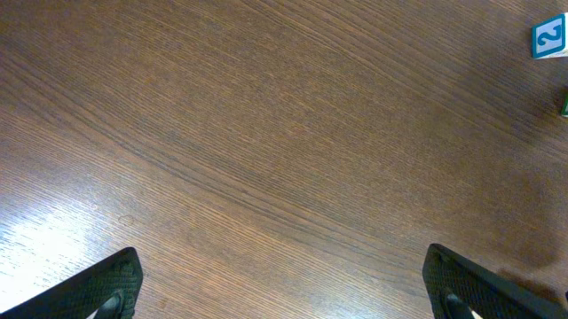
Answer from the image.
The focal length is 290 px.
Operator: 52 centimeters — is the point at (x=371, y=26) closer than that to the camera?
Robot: Yes
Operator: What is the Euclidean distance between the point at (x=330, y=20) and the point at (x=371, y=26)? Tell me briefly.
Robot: Around 4 centimeters, point to point.
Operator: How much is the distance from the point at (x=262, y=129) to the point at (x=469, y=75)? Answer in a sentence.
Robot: It's about 20 centimeters.
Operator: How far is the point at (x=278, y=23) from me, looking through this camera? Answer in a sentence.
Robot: Its depth is about 26 centimeters.
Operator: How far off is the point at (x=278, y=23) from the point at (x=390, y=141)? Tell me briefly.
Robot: Looks like 15 centimeters.
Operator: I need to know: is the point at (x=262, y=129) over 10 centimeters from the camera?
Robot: Yes
